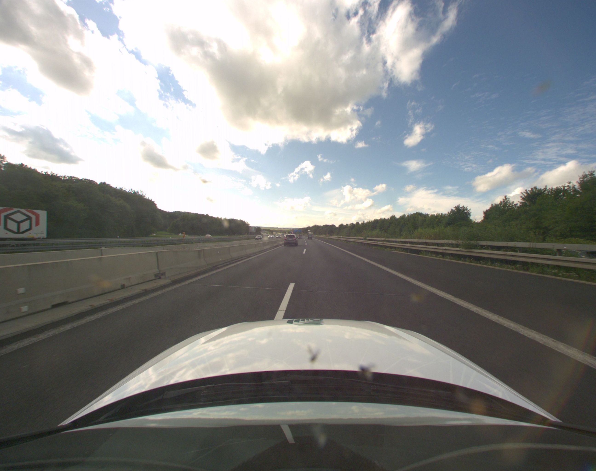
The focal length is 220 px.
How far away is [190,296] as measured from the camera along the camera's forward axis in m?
5.71

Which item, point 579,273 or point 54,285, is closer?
point 54,285

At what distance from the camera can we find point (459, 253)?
11.9 m

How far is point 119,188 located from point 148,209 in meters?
19.3

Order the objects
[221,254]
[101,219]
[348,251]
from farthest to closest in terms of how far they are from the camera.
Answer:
[101,219] > [348,251] > [221,254]

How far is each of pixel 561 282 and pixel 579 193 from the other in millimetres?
33671

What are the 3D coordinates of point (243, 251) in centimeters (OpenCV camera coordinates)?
(-464, 136, 1749)

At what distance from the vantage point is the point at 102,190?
2423 inches

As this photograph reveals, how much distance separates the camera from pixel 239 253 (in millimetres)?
16515

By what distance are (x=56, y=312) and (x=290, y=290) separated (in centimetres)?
478

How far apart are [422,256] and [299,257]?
8.19m

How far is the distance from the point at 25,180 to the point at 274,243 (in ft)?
136

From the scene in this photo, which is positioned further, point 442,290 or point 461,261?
point 461,261

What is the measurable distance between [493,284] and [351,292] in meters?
4.26

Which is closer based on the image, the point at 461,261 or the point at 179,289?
the point at 179,289

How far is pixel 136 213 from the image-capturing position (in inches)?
2799

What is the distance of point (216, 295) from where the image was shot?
5.78m

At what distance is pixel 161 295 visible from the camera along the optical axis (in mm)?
5772

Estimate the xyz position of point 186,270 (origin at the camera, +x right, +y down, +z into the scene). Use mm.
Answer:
(-4806, 1502, 9272)

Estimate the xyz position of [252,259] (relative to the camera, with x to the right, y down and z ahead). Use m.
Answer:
(-3.22, 1.63, 14.48)

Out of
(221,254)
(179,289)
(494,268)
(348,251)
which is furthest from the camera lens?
(348,251)

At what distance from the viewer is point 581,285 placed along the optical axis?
624cm

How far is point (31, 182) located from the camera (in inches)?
1379
